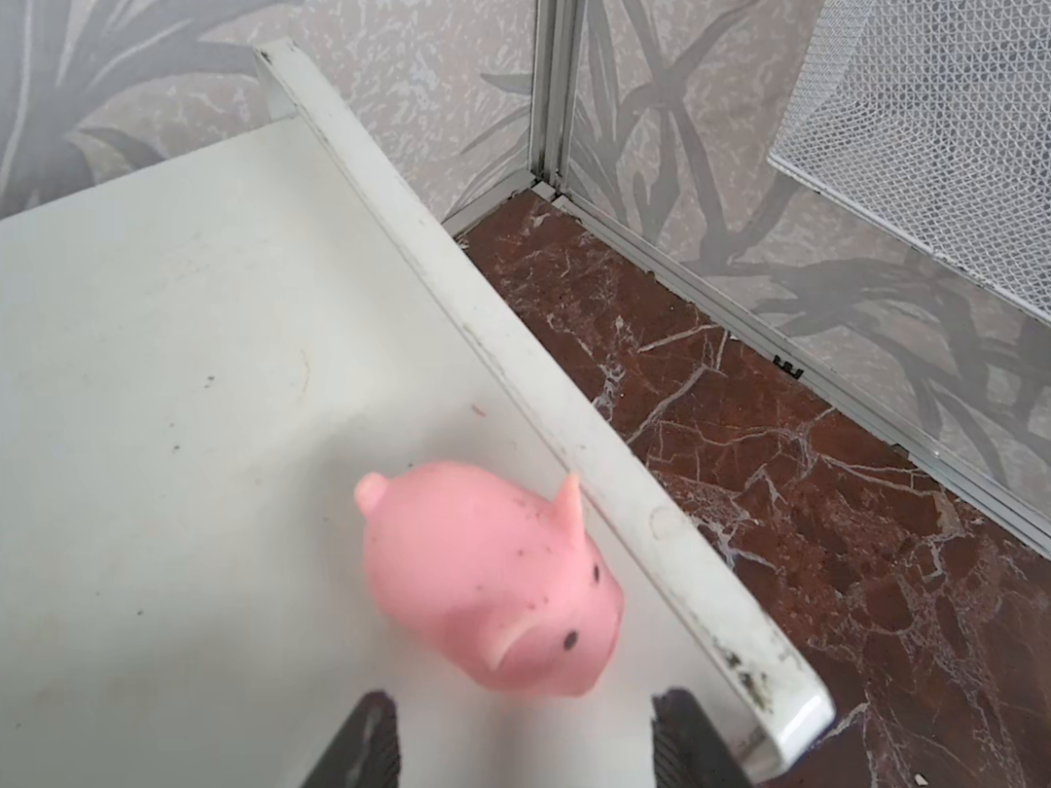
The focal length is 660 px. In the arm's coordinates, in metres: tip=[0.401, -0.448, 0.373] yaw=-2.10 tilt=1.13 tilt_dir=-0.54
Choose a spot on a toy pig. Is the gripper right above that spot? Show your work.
Toy pig: at (483, 561)
Spot straight below the gripper: (517, 761)
Error right in the picture ≈ -0.006 m
Error up in the picture ≈ 0.021 m
Picture right, in the arm's axes = (cos(yaw), sin(yaw)) = (cos(-2.10), sin(-2.10)) = (-0.505, -0.863)
Picture up, in the arm's axes = (-sin(yaw), cos(yaw)) = (0.863, -0.505)
Move = error right × picture right + error up × picture up = -0.006 × (-0.505, -0.863) + 0.021 × (0.863, -0.505) = (0.021, -0.005) m
Goal = tip + move = (0.401, -0.448) + (0.021, -0.005) = (0.422, -0.453) m
Length of the move = √(0.021² + (-0.005)²) = 0.022 m
Lined up (within 0.02 m)? 0.022 ≥ 0.02, so no
